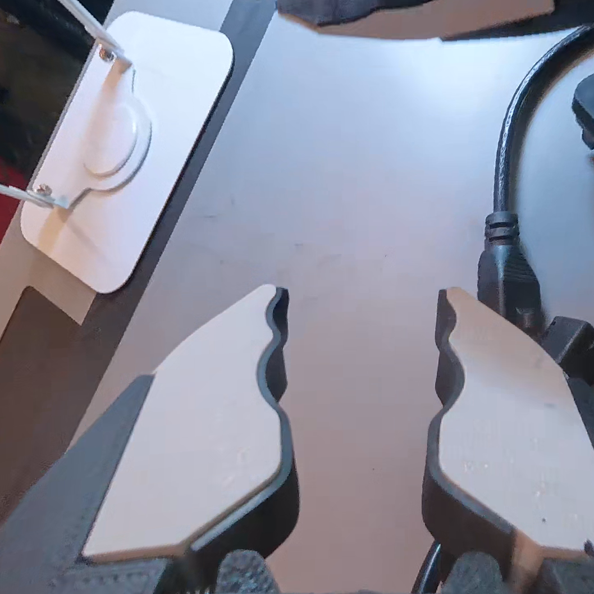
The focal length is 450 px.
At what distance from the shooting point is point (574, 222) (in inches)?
8.60

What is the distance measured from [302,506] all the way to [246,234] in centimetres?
18.5

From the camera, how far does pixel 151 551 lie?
63 millimetres

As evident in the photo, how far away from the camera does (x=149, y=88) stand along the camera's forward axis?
0.411 m

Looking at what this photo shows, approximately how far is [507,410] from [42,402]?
41.7cm

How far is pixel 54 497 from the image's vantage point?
0.072 m

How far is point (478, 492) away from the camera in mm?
64

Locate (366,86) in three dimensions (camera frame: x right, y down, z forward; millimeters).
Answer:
(50, -138, 304)

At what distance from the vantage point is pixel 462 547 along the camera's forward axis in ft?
0.218

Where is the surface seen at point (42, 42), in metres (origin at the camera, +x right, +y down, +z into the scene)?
(-0.948, -0.976, 1.998)

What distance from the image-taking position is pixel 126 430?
0.083 m

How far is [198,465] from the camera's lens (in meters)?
0.075

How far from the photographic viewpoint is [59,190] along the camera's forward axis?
44.3 centimetres

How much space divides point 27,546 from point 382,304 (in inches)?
8.73

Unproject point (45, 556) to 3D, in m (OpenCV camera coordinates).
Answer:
(-0.032, 0.035, 0.064)
